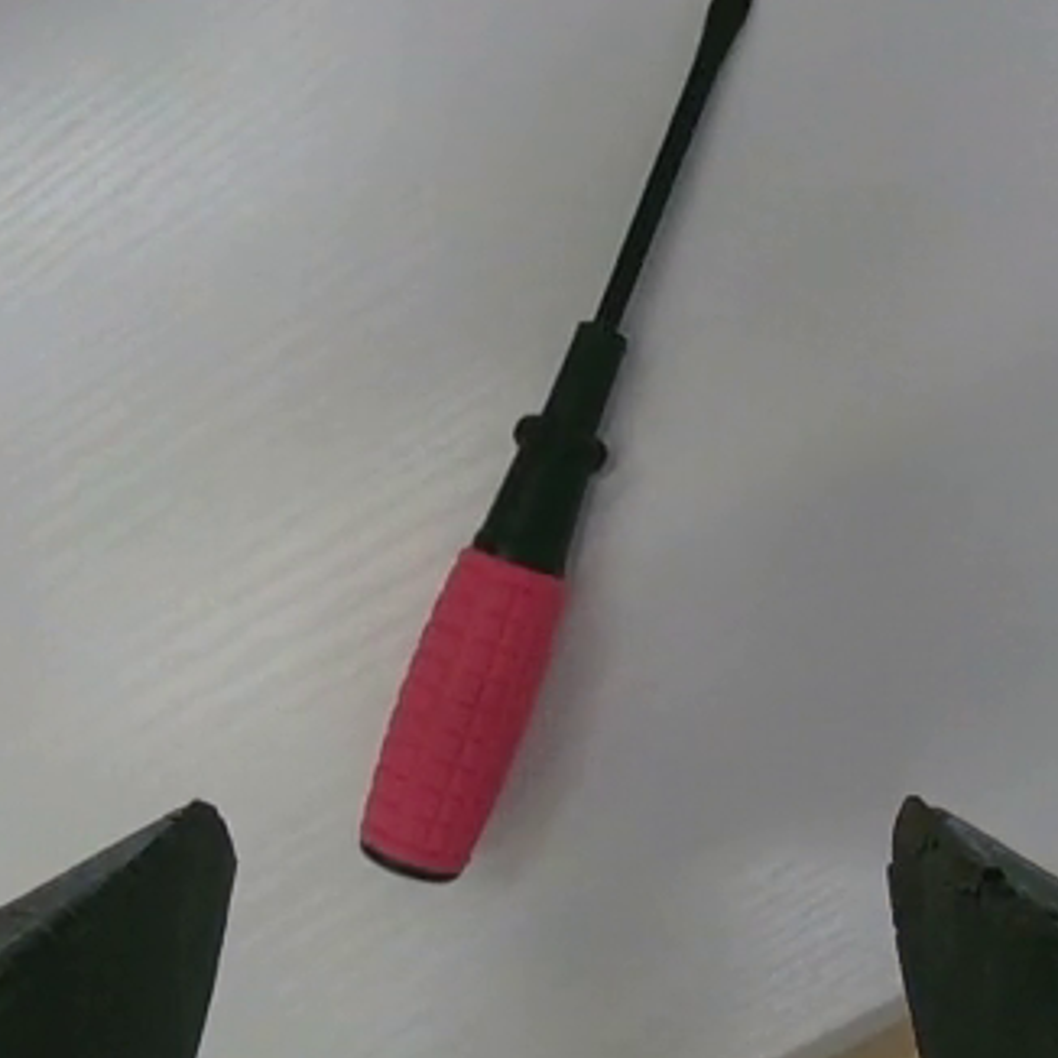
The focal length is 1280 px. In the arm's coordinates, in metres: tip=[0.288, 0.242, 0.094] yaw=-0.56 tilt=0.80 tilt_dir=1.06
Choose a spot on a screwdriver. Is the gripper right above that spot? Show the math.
Screwdriver: at (478, 666)
Going straight down, the gripper lands at: (585, 748)
Error right in the image ≈ -0.017 m
Error up in the image ≈ 0.015 m
Image right, in the arm's axes = (cos(yaw), sin(yaw)) = (cos(-0.56), sin(-0.56)) = (0.847, -0.531)
Image up, in the arm's axes = (-sin(yaw), cos(yaw)) = (0.531, 0.847)
Move = error right * image right + error up * image up = -0.017 * (0.847, -0.531) + 0.015 * (0.531, 0.847) = (-0.006, 0.022) m
Goal = tip + move = (0.288, 0.242) + (-0.006, 0.022) = (0.282, 0.264) m
Distance to move = sqrt((-0.006)^2 + 0.022^2) = 0.023 m
Lined up (within 0.02 m)? 0.023 >= 0.02, so no
